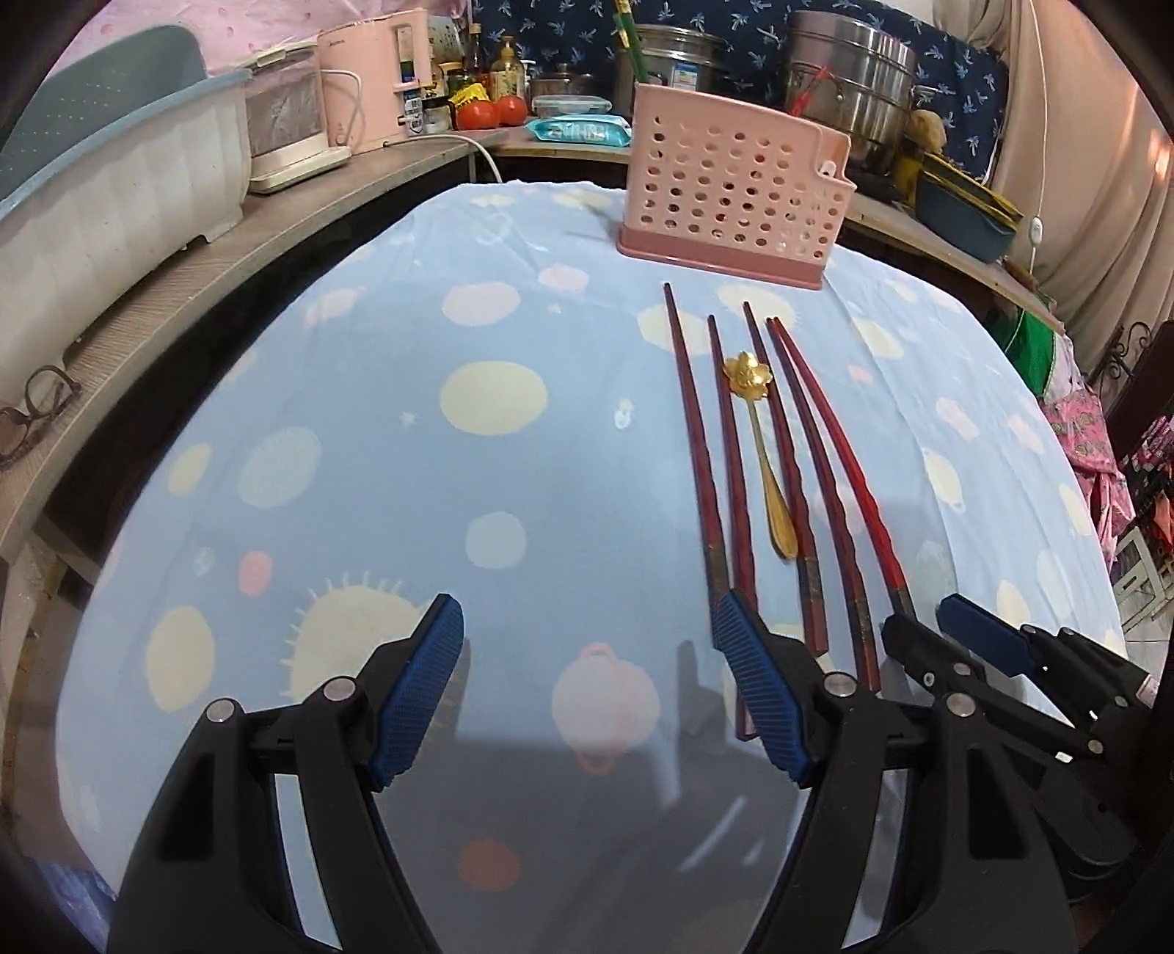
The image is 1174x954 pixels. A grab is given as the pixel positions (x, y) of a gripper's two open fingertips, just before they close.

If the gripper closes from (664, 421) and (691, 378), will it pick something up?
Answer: No

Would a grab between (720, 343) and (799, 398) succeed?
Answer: No

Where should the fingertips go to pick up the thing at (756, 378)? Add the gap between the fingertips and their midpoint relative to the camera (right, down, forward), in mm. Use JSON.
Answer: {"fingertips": [[711, 352], [778, 413]], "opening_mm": 54, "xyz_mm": [84, -52, 231]}

